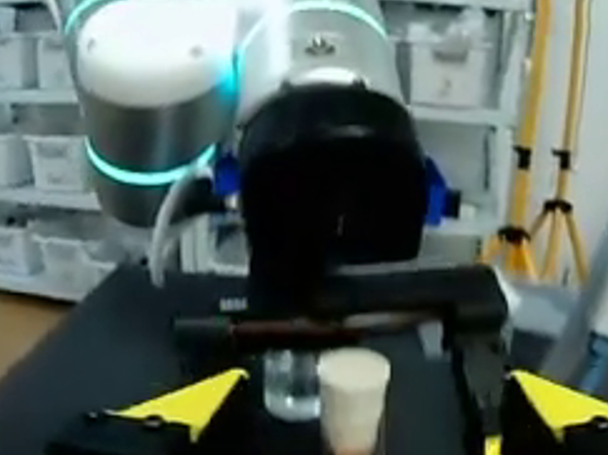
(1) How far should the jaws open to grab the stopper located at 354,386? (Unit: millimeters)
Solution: 19 mm
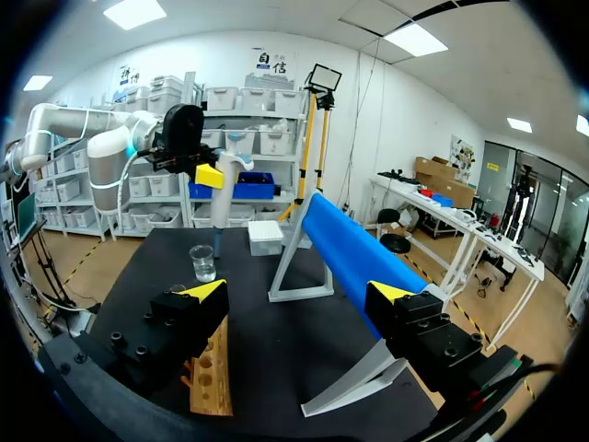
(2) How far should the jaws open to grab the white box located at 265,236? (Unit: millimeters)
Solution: 109 mm
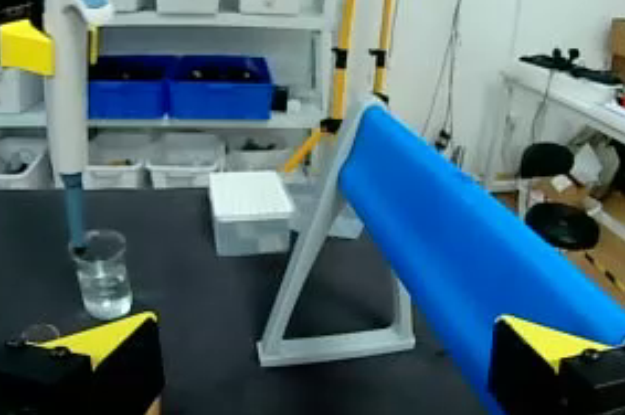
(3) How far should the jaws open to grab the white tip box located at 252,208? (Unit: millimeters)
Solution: 109 mm
